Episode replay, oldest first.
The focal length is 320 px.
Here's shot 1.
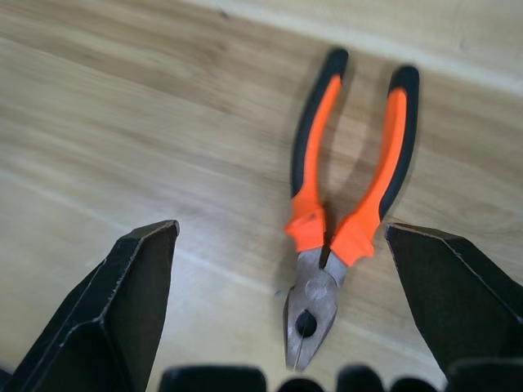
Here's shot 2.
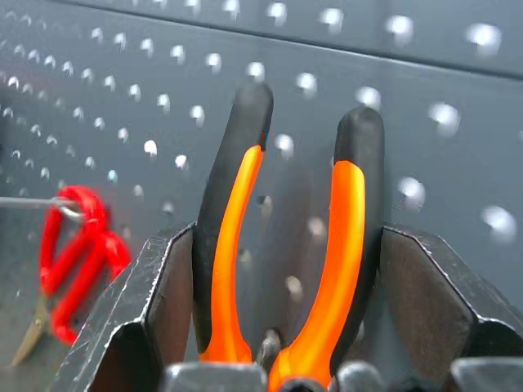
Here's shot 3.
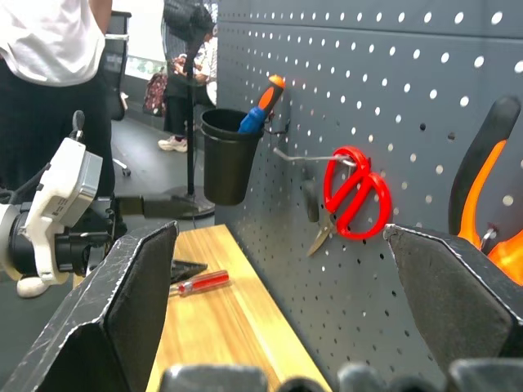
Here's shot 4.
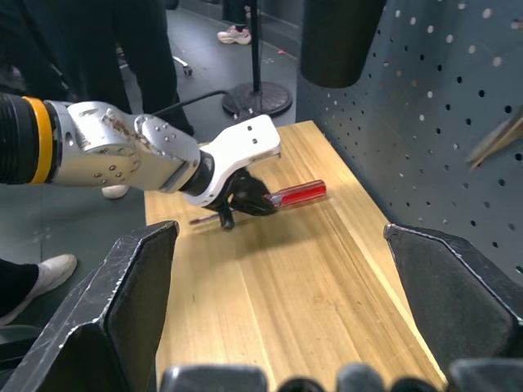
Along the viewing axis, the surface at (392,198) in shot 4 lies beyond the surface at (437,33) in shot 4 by 12.2 centimetres.
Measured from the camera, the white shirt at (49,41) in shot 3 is 91.0 centimetres away.
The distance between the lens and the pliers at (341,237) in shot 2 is 8.7 centimetres.
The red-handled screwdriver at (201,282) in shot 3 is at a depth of 51.8 centimetres.
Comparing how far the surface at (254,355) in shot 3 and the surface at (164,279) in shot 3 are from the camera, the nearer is the surface at (164,279) in shot 3.
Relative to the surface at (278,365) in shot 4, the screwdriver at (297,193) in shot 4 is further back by 13.8 centimetres.
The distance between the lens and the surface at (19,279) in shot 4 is 90.2 centimetres.
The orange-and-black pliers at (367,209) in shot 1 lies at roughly 15.9 centimetres from the camera.
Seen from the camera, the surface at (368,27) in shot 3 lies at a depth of 27.0 centimetres.
